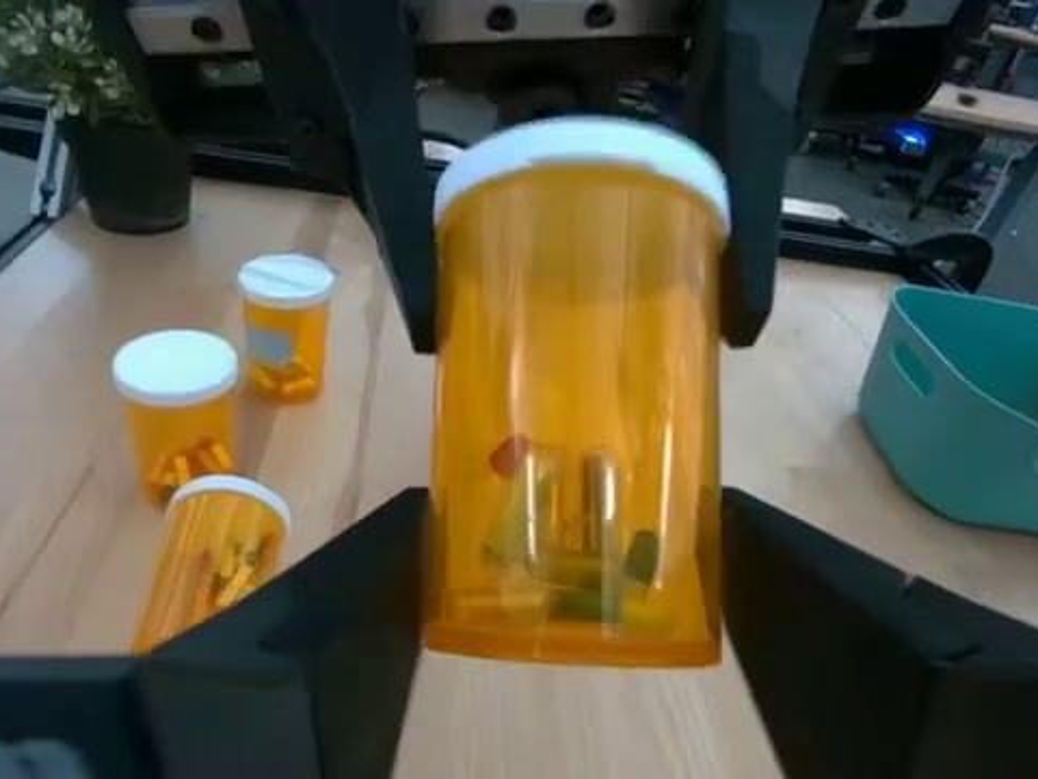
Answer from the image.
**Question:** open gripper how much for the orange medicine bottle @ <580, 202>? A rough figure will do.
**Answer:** 4 centimetres

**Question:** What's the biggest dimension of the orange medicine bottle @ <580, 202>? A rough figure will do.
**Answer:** 7 centimetres

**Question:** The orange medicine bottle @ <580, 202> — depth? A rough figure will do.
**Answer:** 9 centimetres

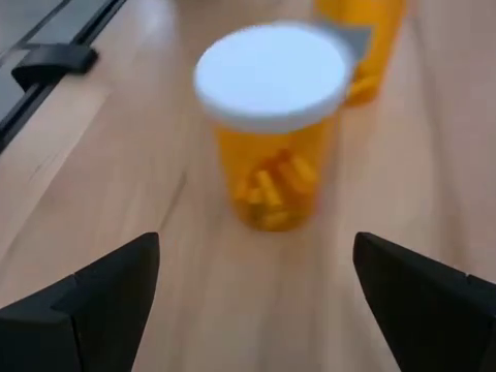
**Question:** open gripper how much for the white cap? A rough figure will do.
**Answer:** 4 centimetres

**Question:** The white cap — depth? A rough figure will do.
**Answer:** 10 centimetres

